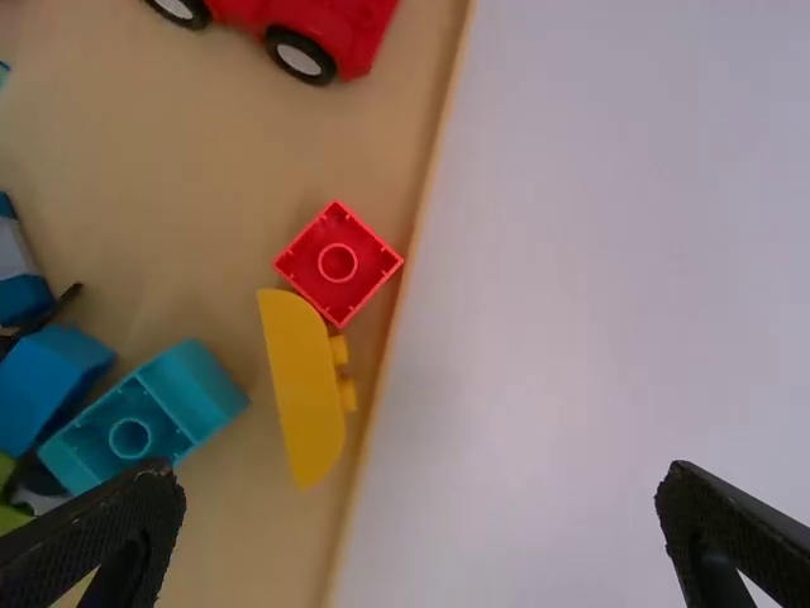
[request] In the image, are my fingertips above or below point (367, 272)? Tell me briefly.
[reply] The fingertips appear below point (367, 272) in the image.
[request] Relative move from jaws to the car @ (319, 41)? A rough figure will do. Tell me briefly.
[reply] 33mm left, 81mm up and 119mm forward to reach the car @ (319, 41).
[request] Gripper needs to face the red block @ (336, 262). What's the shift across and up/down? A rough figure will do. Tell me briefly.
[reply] Move 28mm left and 12mm up.
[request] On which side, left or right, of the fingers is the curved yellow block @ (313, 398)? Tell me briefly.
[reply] Easy: left.
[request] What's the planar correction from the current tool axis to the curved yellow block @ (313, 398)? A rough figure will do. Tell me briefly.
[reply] The gripper should go 33mm left and 22mm down.
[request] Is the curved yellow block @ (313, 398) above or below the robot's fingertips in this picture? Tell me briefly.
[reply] The curved yellow block @ (313, 398) appears above the robot's fingertips in the picture.
